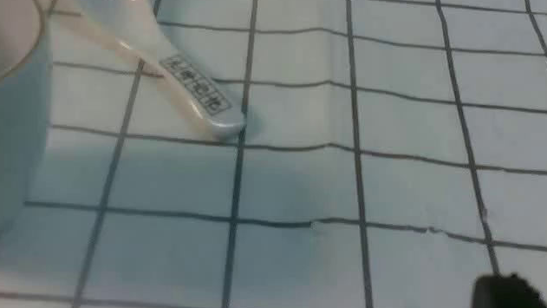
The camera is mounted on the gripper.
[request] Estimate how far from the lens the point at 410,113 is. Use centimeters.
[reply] 34.2 centimetres
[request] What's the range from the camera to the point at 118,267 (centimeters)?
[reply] 27.4 centimetres
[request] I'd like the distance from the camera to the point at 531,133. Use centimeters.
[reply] 33.9 centimetres
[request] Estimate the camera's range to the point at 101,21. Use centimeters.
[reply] 35.7 centimetres
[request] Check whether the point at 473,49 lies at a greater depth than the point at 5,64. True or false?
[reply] true
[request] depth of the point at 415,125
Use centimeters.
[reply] 33.7 centimetres
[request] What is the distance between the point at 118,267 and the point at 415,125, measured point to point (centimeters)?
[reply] 14.0 centimetres
